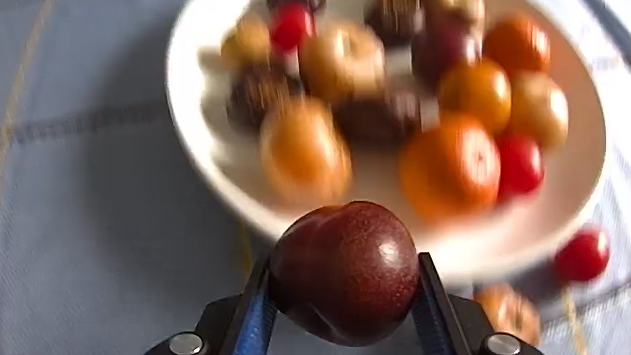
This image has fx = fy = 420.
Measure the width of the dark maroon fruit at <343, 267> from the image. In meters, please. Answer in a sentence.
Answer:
The true width of the dark maroon fruit at <343, 267> is 0.037 m.
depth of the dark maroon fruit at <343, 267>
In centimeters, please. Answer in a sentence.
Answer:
The z-distance from the camera to the dark maroon fruit at <343, 267> is 9.8 cm.
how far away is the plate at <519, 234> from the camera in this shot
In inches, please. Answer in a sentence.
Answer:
The estimated depth of the plate at <519, 234> from the camera is 7.4 in.
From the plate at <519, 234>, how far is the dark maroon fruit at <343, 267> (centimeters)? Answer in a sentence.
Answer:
The estimated distance from the dark maroon fruit at <343, 267> to the plate at <519, 234> is 12.4 cm.
